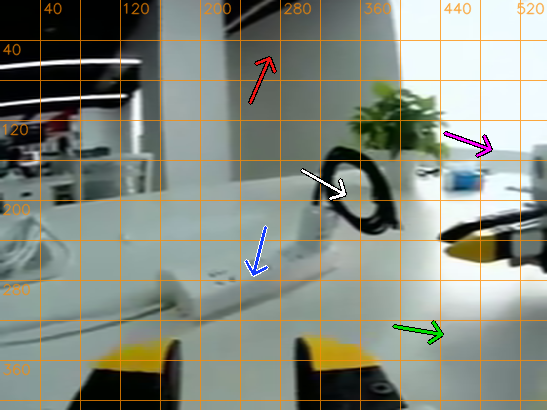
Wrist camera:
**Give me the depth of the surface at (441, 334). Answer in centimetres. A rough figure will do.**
23 cm.

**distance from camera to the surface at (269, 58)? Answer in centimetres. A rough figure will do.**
The camera is 331 cm from the surface at (269, 58).

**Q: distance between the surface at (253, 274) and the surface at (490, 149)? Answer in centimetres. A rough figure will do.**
roughly 215 cm

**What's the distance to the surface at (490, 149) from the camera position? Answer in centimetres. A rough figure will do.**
It's about 177 cm away.

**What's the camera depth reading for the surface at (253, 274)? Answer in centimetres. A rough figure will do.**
It's roughly 31 cm from the lens.

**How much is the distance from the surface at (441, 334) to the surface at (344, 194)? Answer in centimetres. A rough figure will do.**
Looks like 70 cm.

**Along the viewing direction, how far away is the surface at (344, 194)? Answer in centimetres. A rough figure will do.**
I'd estimate 91 cm.

